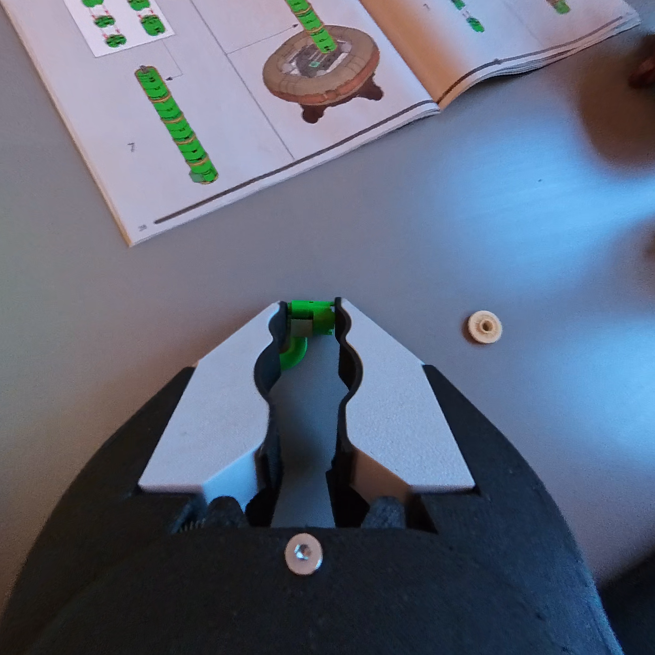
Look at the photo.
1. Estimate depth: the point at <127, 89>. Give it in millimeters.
172
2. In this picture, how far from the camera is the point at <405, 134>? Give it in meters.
0.194
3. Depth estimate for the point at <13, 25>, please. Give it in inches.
6.8
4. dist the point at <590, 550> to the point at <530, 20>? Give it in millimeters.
325
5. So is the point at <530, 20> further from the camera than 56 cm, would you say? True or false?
False
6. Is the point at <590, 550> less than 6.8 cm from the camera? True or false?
False
